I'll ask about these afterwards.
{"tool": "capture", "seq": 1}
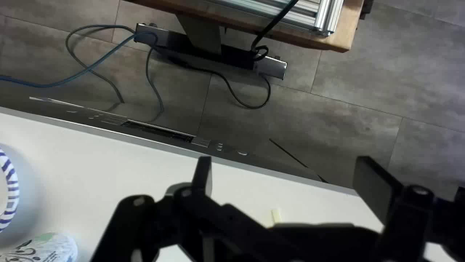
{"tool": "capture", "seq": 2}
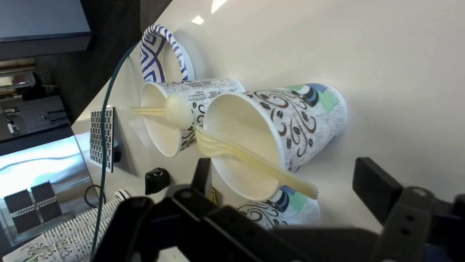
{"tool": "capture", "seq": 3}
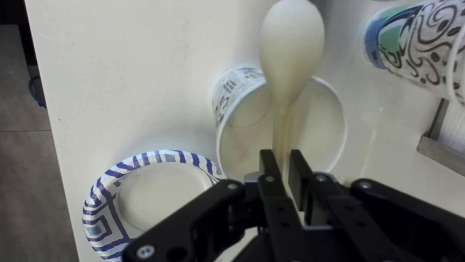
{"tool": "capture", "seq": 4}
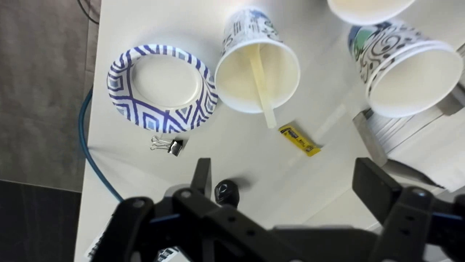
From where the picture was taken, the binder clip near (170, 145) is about 509 mm away.
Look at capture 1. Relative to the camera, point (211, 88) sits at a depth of 1315 mm.
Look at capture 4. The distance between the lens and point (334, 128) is 518 mm.
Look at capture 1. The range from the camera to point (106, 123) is 431 mm.
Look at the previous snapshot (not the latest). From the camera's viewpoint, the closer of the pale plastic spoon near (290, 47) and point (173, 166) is the pale plastic spoon near (290, 47).
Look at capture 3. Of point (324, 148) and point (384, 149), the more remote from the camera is point (384, 149).
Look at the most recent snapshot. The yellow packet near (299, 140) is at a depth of 521 mm.
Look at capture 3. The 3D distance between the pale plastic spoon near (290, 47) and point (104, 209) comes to 230 mm.
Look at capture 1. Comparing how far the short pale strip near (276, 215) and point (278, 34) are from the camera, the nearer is the short pale strip near (276, 215).
